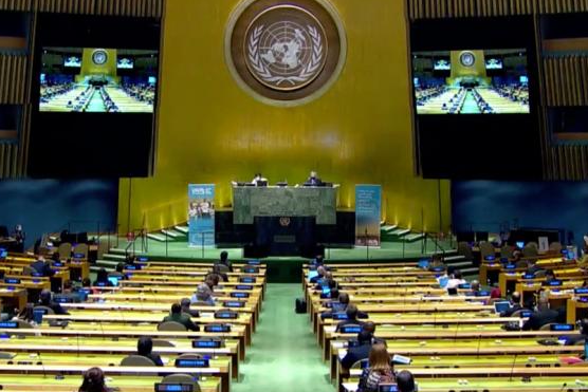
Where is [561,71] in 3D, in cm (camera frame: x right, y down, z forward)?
(744, -347, 2197)

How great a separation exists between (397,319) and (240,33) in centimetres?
1488

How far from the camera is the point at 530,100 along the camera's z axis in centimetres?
2127

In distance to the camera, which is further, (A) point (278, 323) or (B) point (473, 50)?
(B) point (473, 50)

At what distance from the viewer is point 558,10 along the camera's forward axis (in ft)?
70.2

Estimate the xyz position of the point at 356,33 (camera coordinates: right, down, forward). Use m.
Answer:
(1.87, -4.86, 23.39)

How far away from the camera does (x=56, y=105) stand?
2125 cm

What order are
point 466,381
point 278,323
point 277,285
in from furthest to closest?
1. point 277,285
2. point 278,323
3. point 466,381

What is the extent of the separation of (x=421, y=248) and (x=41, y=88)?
11.3 meters

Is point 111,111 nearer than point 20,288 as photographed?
No

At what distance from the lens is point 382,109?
76.8ft

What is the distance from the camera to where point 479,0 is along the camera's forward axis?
21928 mm

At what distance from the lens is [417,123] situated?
2209cm

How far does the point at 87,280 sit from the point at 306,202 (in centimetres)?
689

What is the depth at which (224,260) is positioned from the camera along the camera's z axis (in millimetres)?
15751

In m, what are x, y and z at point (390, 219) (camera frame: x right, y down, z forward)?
(2.90, 0.70, 23.44)

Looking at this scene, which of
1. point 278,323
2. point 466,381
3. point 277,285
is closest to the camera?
point 466,381

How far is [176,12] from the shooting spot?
75.8ft

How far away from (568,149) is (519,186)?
2217 mm

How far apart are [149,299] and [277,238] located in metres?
7.46

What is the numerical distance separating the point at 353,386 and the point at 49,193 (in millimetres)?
18621

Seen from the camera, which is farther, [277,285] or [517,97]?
[517,97]

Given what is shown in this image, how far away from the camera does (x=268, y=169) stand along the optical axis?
23.5m
